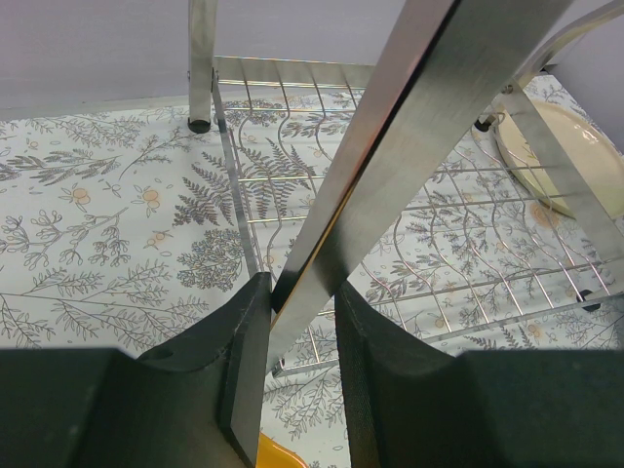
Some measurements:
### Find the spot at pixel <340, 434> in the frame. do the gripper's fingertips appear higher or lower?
Higher

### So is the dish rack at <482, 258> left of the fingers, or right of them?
Right

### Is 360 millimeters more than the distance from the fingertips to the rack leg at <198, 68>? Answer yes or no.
Yes

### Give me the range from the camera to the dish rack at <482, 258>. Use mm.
410 millimeters

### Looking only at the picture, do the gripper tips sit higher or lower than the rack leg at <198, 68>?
Lower

